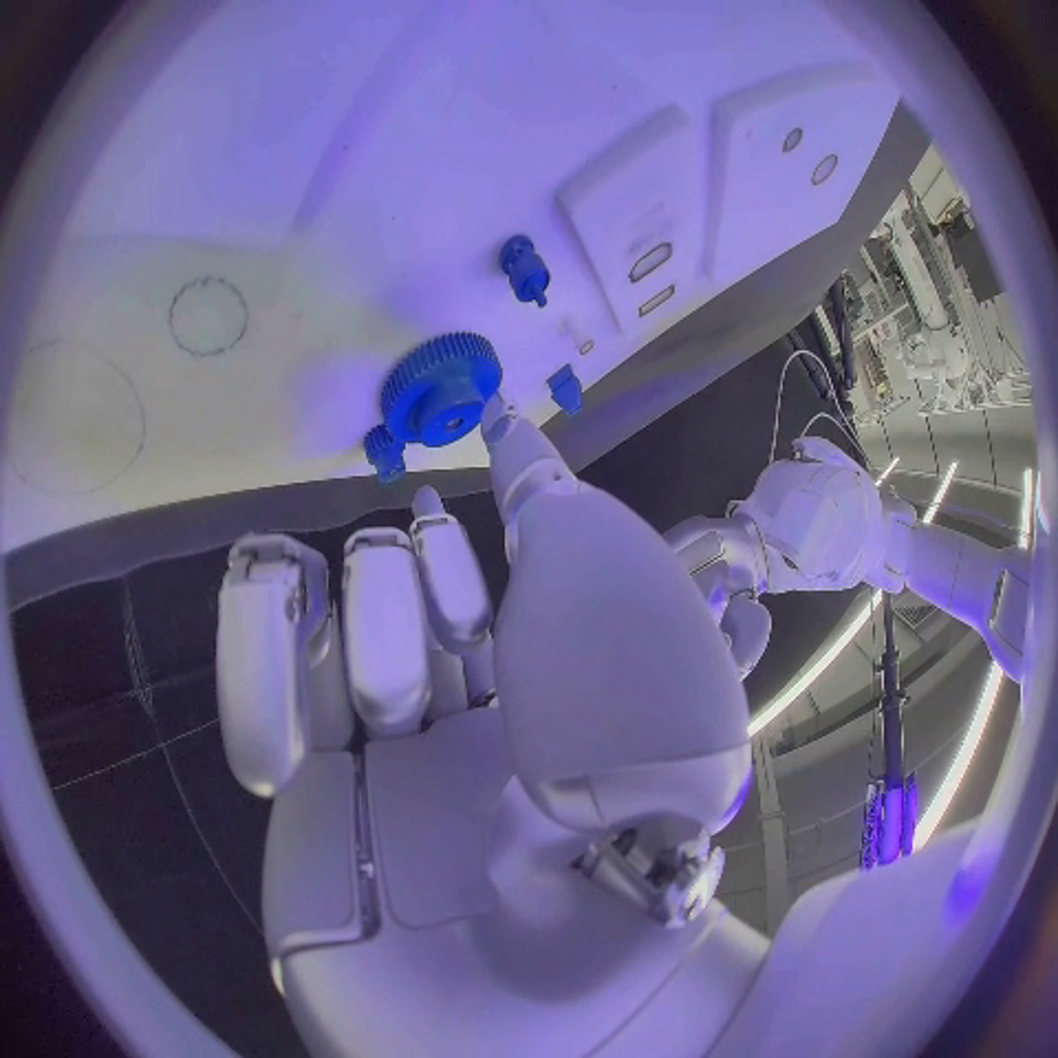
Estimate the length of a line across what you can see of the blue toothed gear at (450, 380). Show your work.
Actual size ~ 5.6 cm
Edge pixels: (395, 436), (488, 343)
Size in pixels = sqrt((488 - 395)**2 + (436 - 343)**2) = 132 px
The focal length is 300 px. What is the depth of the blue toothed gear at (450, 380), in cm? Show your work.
Depth = focal length * actual size / size in pixels = 300 * 5.6 / 132 = 12.7 cm
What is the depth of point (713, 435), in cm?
54.0
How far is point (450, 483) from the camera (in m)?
0.296
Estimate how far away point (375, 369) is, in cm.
10.9
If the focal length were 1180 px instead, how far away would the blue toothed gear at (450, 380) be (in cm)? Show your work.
Depth = focal length * actual size / size in pixels = 1180 * 5.6 / 132 = 50.1 cm
